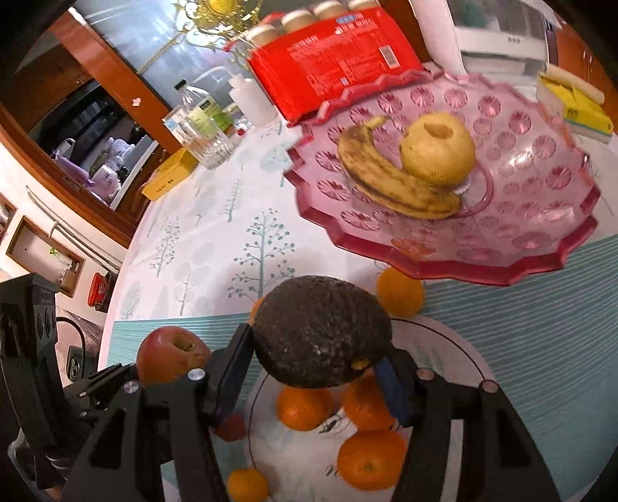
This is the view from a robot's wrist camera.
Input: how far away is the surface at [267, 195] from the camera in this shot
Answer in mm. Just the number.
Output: 294
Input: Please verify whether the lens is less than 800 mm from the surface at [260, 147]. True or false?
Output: True.
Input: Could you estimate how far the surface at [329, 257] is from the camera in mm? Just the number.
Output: 211
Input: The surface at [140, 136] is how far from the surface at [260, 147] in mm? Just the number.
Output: 1763
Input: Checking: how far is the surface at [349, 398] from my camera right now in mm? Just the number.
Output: 119
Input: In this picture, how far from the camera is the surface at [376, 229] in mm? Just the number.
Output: 151
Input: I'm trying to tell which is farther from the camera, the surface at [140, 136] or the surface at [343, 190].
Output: surface at [140, 136]
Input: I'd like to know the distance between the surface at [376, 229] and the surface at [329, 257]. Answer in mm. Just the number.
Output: 68
